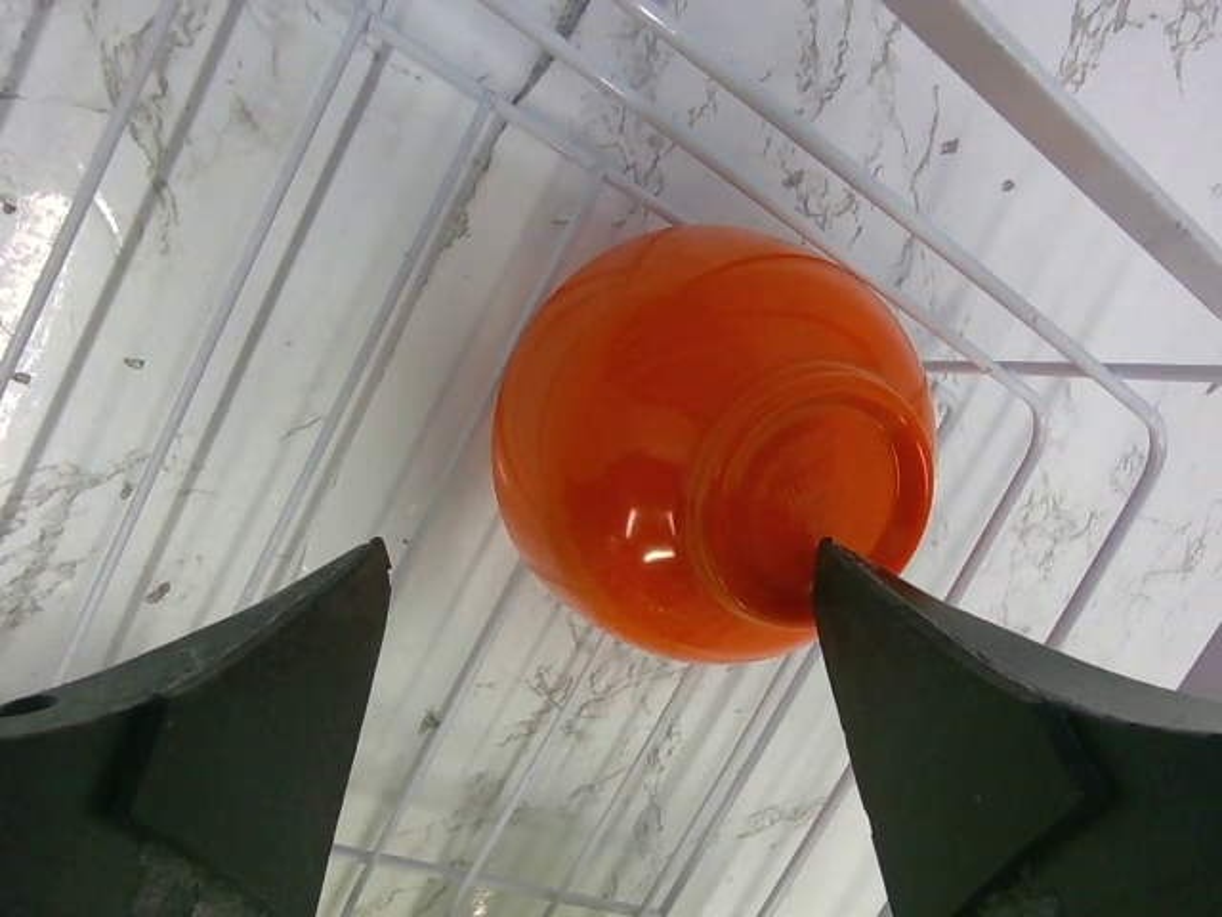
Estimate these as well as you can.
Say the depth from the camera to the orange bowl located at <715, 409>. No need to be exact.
0.14 metres
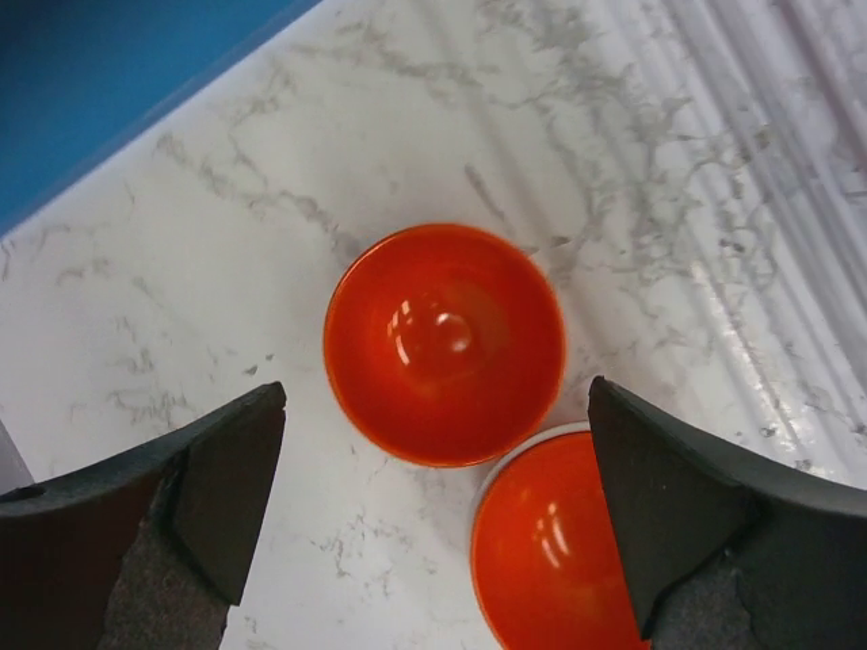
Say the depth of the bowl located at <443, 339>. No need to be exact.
0.28 metres
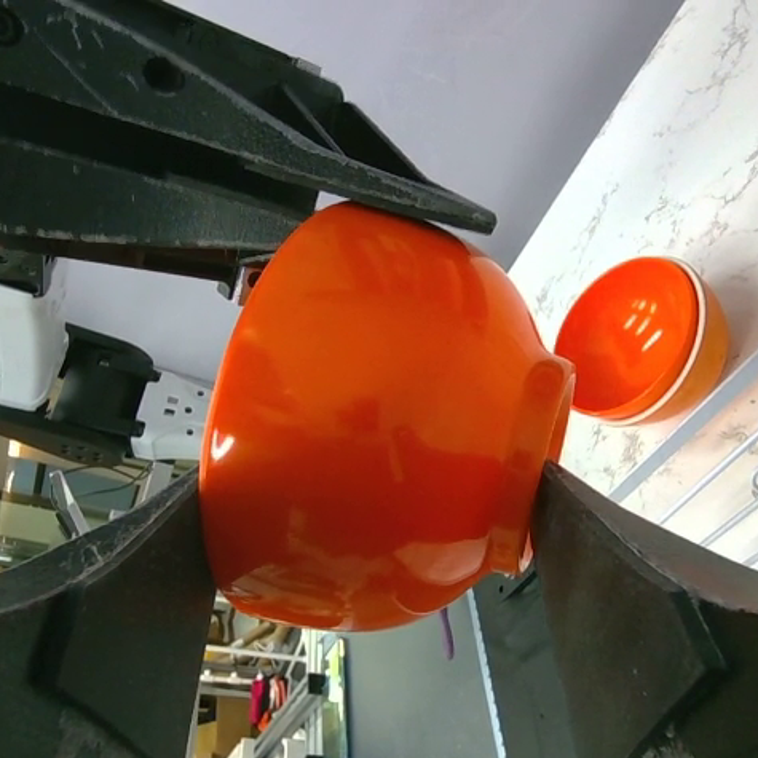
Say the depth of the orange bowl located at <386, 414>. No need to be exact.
0.12 metres
